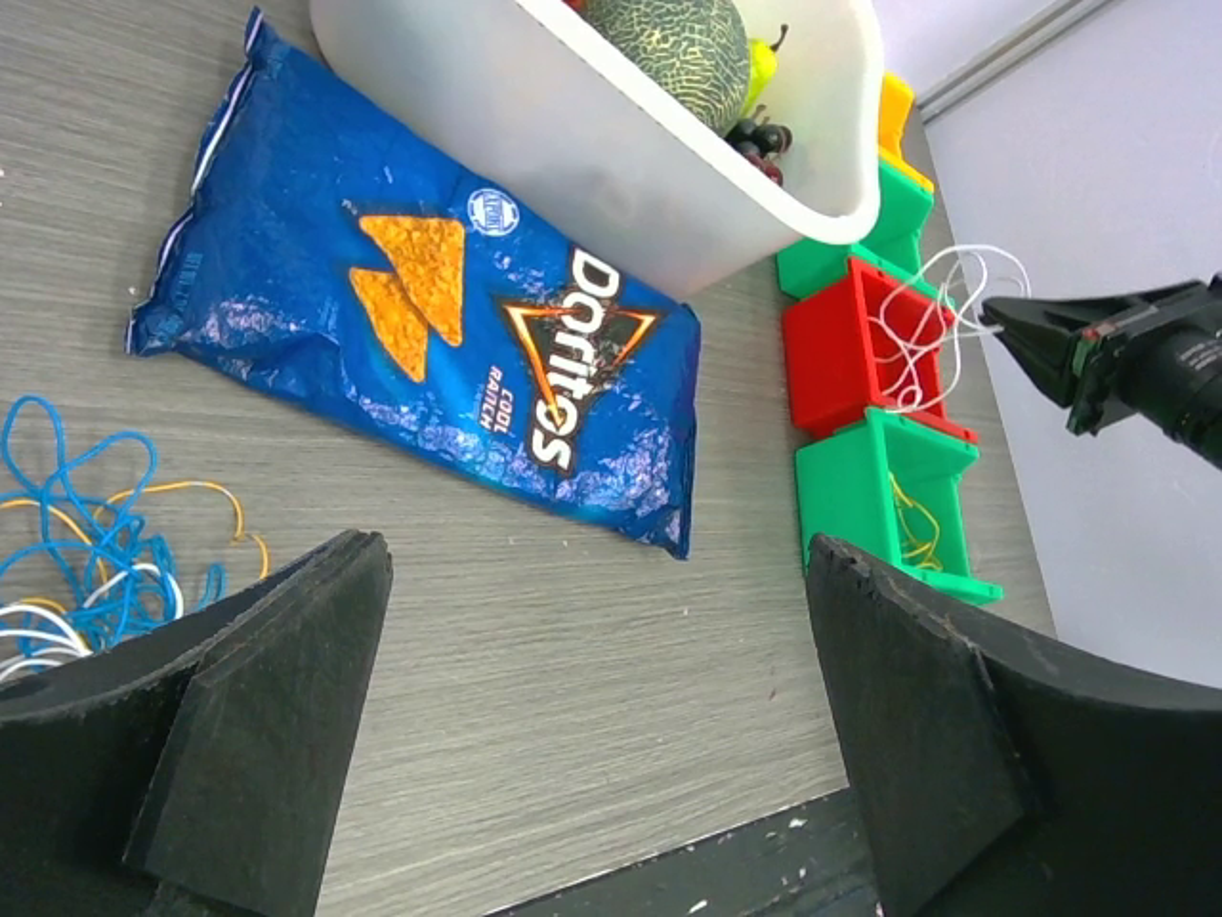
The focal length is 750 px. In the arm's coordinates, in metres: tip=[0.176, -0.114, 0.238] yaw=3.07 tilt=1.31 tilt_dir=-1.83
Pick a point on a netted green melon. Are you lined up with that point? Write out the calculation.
Netted green melon: at (690, 42)
Going straight down, the gripper lands at: (286, 661)
Error right in the picture ≈ 0.137 m
Error up in the picture ≈ 0.345 m
Picture right, in the arm's axes = (cos(yaw), sin(yaw)) = (cos(3.07), sin(3.07)) = (-0.997, 0.072)
Picture up, in the arm's axes = (-sin(yaw), cos(yaw)) = (-0.072, -0.997)
Move = error right × picture right + error up × picture up = 0.137 × (-0.997, 0.072) + 0.345 × (-0.072, -0.997) = (-0.161, -0.334) m
Target = tip + move = (0.176, -0.114) + (-0.161, -0.334) = (0.015, -0.448) m
Distance to move = √((-0.161)² + (-0.334)²) = 0.371 m
Lined up (within 0.02 m)? 0.371 ≥ 0.02, so no
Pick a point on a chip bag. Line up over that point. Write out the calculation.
Chip bag: at (346, 272)
Going straight down, the gripper lands at: (286, 661)
Error right in the picture ≈ -0.010 m (measured in the arm's xy plane; from this camera angle, the point appears right of the landing spot)
Error up in the picture ≈ 0.171 m
Picture right, in the arm's axes = (cos(yaw), sin(yaw)) = (cos(3.07), sin(3.07)) = (-0.997, 0.072)
Picture up, in the arm's axes = (-sin(yaw), cos(yaw)) = (-0.072, -0.997)
Move = error right × picture right + error up × picture up = -0.010 × (-0.997, 0.072) + 0.171 × (-0.072, -0.997) = (-0.002, -0.171) m
Target = tip + move = (0.176, -0.114) + (-0.002, -0.171) = (0.174, -0.285) m
Distance to move = √((-0.002)² + (-0.171)²) = 0.171 m
Lined up before the move (within 0.02 m)? 0.171 ≥ 0.02, so no
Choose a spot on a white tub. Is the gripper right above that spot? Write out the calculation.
White tub: at (510, 85)
Going straight down, the gripper lands at: (286, 661)
Error right in the picture ≈ 0.034 m
Error up in the picture ≈ 0.260 m
Picture right, in the arm's axes = (cos(yaw), sin(yaw)) = (cos(3.07), sin(3.07)) = (-0.997, 0.072)
Picture up, in the arm's axes = (-sin(yaw), cos(yaw)) = (-0.072, -0.997)
Move = error right × picture right + error up × picture up = 0.034 × (-0.997, 0.072) + 0.260 × (-0.072, -0.997) = (-0.053, -0.257) m
Target = tip + move = (0.176, -0.114) + (-0.053, -0.257) = (0.123, -0.371) m
Distance to move = √((-0.053)² + (-0.257)²) = 0.262 m
Lined up (within 0.02 m)? 0.262 ≥ 0.02, so no
